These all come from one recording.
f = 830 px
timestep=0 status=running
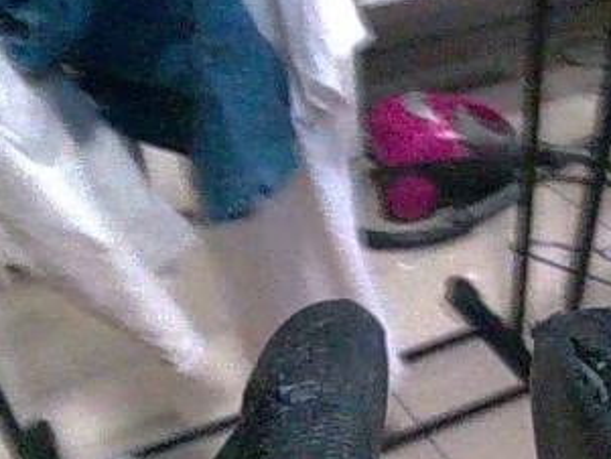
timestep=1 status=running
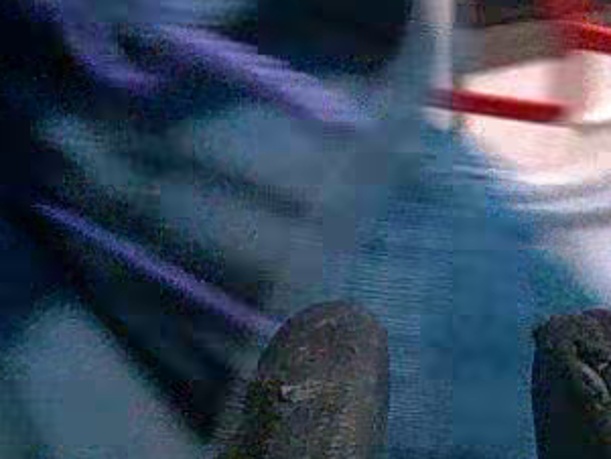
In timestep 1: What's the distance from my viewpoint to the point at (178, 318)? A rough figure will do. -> 8 in.
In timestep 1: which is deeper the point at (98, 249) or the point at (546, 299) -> The point at (98, 249).
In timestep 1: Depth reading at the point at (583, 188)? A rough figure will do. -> 9 in.
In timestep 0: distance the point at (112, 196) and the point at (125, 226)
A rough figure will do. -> 1 in.
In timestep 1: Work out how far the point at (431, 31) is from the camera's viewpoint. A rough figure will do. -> 6 in.
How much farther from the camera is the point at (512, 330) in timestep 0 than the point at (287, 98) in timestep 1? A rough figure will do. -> 40 in.
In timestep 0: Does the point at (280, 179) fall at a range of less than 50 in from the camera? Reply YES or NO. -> YES.
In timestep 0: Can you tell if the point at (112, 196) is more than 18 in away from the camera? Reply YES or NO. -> YES.
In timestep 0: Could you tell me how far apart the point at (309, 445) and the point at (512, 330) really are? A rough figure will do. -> 45 in.
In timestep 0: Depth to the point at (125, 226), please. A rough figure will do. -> 28 in.
